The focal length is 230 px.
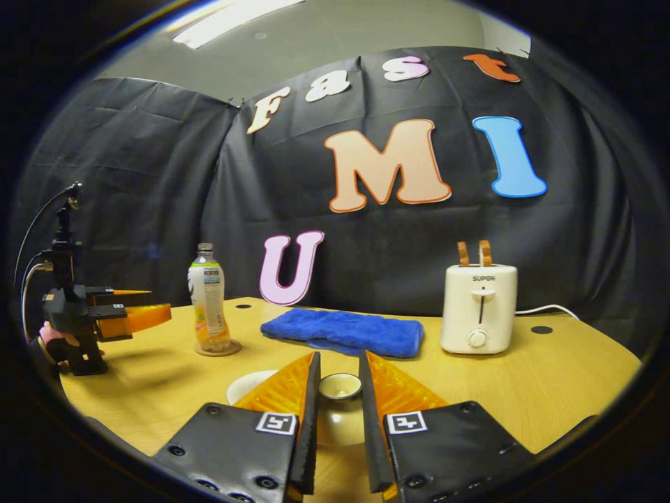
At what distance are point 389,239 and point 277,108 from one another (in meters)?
0.932

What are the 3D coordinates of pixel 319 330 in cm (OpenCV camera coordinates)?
(-3.0, 17.2, 40.4)

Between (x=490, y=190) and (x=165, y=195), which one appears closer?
(x=490, y=190)

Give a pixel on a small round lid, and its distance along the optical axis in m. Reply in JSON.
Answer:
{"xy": [341, 387], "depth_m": 0.105}

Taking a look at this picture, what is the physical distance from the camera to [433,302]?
576 mm

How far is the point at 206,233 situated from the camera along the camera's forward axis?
3.103 feet

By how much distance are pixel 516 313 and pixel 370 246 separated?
19.40 inches

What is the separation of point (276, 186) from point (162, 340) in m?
0.756

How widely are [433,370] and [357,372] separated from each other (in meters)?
0.119

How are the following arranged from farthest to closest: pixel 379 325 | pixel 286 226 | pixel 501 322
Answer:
pixel 286 226
pixel 379 325
pixel 501 322

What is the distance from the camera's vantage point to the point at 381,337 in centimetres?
36.5

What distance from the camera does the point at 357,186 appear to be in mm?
662

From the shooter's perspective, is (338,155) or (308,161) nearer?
(338,155)

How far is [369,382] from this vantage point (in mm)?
98

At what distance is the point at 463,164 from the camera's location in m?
0.501

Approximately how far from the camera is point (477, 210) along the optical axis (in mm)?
498

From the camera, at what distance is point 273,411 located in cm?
6.8

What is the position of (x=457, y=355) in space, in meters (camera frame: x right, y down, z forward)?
(0.213, 0.207, 0.310)
